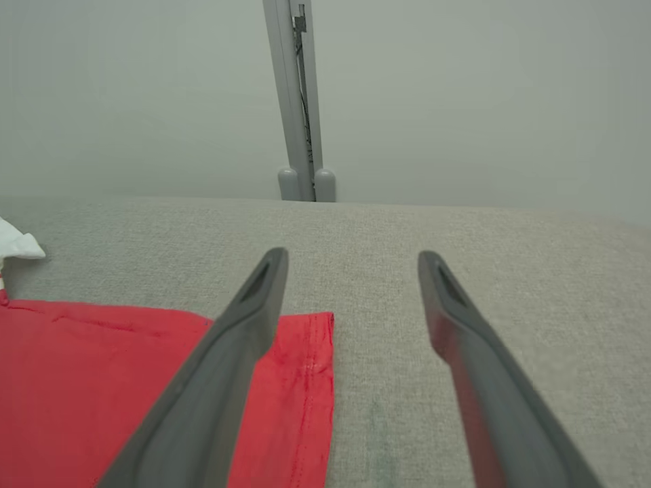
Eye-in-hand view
(1) Which has the larger depth value, the hem at [316, 389] or the grey vertical post at [294, 104]?
Solution: The grey vertical post.
(2) What distance is there between the pale wall at [536, 102] and the grey vertical post at [294, 104] in cm?
Solution: ~37.1 cm.
(3) Judge whether the pale wall at [536, 102] lies more than 100 cm away from the camera. True or false?
Solution: False.
